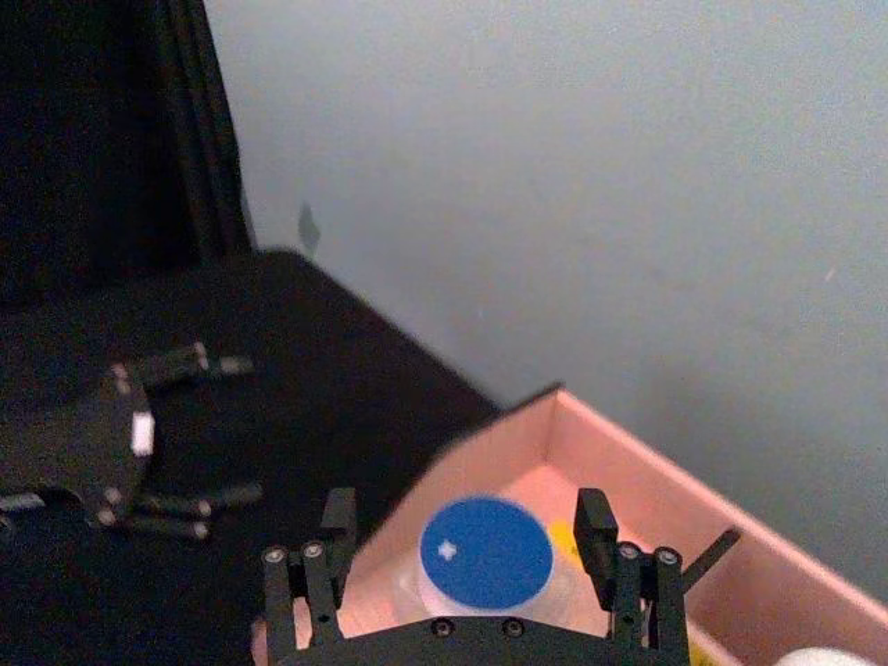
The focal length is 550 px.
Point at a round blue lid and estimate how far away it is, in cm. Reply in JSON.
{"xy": [486, 551], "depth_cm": 21.2}
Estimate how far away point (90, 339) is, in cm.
58.3
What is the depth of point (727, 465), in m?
0.335
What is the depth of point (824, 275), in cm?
25.6
